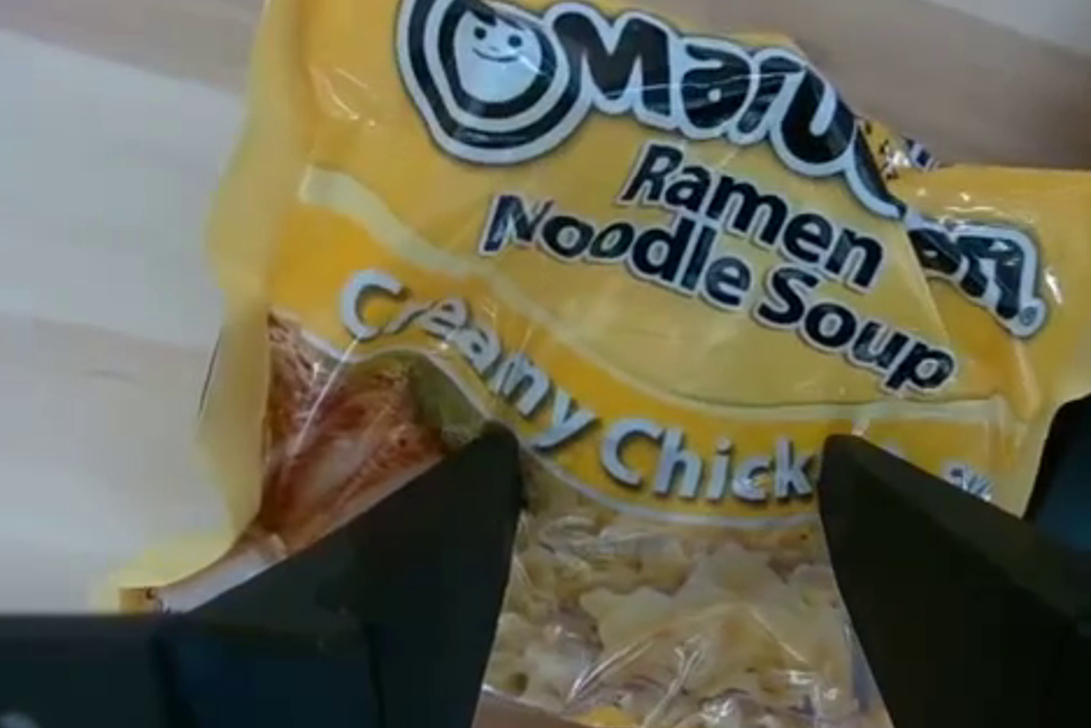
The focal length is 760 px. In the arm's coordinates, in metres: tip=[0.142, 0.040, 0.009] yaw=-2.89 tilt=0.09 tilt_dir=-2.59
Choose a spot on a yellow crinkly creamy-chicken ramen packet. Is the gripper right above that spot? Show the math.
Yellow crinkly creamy-chicken ramen packet: pixel (661, 312)
Spot straight below the gripper: (678, 464)
Offset right in the image ~ -0.003 m
Offset up in the image ~ 0.025 m
Image right, in the arm's axes = (cos(yaw), sin(yaw)) = (cos(-2.89), sin(-2.89)) = (-0.969, -0.249)
Image up, in the arm's axes = (-sin(yaw), cos(yaw)) = (0.249, -0.969)
Move = offset right * image right + offset up * image up = -0.003 * (-0.969, -0.249) + 0.025 * (0.249, -0.969) = (0.009, -0.023) m
New position = tip + move = (0.142, 0.040) + (0.009, -0.023) = (0.151, 0.017) m
Distance to move = sqrt(0.009**2 + (-0.023)**2) = 0.025 m
Lined up (within 0.02 m)? 0.025 >= 0.02, so no
